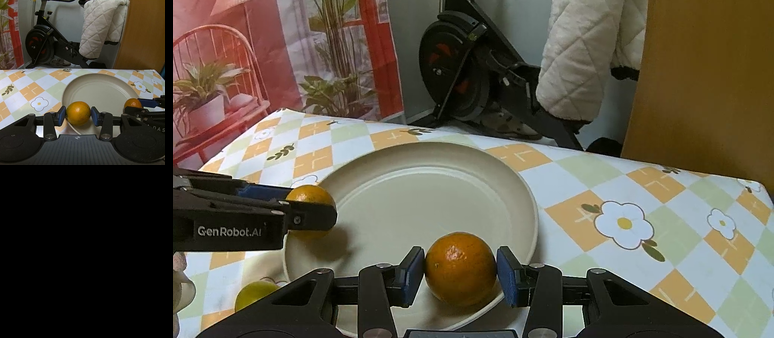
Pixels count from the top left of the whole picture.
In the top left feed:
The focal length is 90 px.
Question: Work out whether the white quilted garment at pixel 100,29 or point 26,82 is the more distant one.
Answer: the white quilted garment at pixel 100,29

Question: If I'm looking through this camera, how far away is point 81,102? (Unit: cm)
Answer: 14.8 cm

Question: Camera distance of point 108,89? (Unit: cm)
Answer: 25.5 cm

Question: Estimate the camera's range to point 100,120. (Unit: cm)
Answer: 10.4 cm

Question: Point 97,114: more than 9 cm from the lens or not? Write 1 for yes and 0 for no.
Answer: 1

